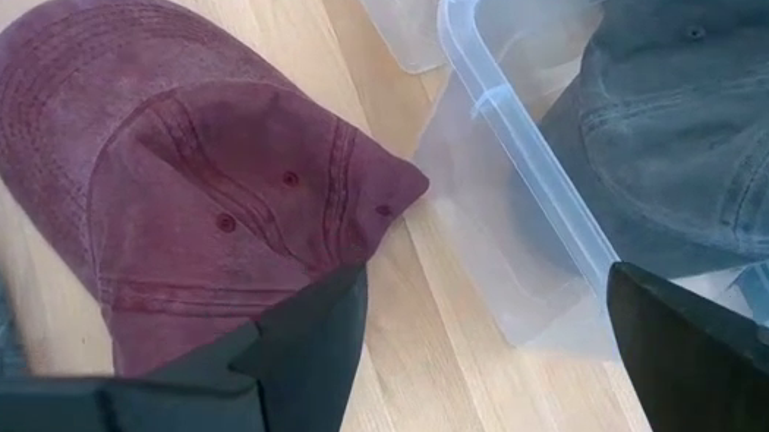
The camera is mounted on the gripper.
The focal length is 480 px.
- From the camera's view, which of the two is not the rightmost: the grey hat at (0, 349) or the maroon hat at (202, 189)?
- the grey hat
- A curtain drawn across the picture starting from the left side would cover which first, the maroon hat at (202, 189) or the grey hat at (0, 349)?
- the grey hat
